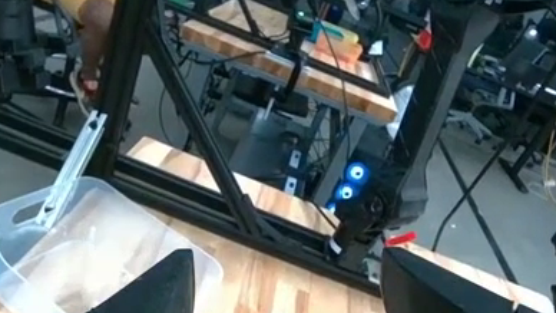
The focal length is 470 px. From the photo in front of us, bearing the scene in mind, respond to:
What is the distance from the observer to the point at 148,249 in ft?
1.801

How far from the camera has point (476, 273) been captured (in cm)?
80.7

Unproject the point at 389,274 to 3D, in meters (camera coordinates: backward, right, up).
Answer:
(-0.103, 0.024, -0.026)

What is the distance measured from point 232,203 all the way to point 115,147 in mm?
168

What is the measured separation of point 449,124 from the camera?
492.7 cm

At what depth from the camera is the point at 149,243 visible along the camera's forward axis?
0.557 m

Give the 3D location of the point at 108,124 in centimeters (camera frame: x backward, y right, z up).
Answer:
(-57.5, -21.2, 4.0)

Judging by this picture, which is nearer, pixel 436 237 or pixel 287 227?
pixel 287 227

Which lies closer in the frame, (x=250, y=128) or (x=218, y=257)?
(x=218, y=257)

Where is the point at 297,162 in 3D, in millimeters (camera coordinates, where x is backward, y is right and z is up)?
(-2502, 98, -39)

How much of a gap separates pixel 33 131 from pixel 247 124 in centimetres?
240.6

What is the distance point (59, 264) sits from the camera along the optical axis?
472 mm

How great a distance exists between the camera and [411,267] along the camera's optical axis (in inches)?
3.67

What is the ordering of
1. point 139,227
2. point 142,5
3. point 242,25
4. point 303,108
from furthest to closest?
point 303,108 → point 242,25 → point 139,227 → point 142,5

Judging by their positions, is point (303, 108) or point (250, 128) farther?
point (303, 108)

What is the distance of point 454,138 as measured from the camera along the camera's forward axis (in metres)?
4.790

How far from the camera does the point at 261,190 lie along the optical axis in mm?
779

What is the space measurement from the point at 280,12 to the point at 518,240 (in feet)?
7.635

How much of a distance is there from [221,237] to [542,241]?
3.462m

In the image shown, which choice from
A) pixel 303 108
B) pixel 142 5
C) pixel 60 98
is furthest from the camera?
pixel 303 108

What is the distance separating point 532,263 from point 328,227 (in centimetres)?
280.8

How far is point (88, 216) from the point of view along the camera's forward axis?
1.829 feet

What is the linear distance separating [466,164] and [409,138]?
13.109 feet
